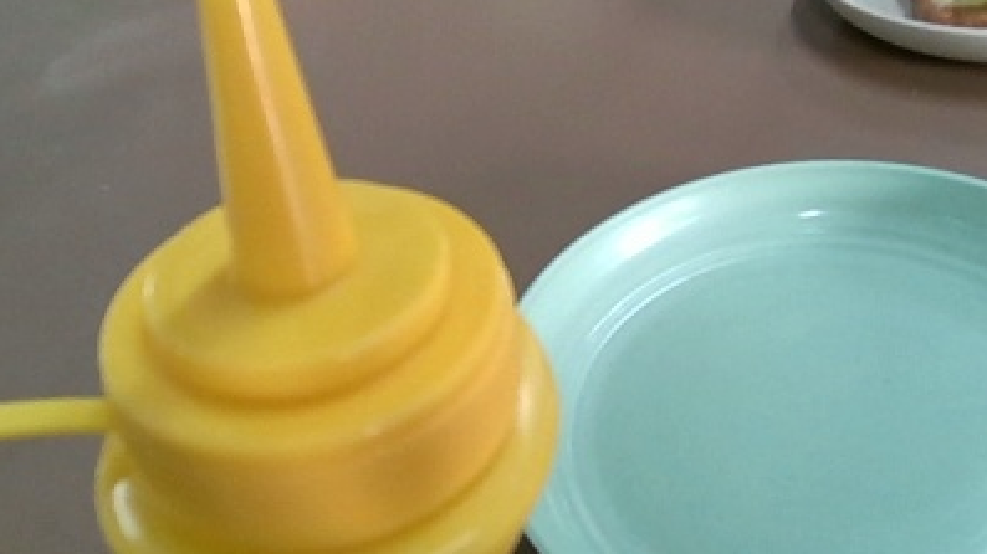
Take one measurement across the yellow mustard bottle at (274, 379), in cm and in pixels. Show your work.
Real size ≈ 4.2 cm
Edges: (103, 333), (550, 454)
Apparent size = √((550 − 103)² + (454 − 333)²) = 463 px
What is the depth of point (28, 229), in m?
0.492
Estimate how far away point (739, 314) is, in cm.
32.6
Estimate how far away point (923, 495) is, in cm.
25.8
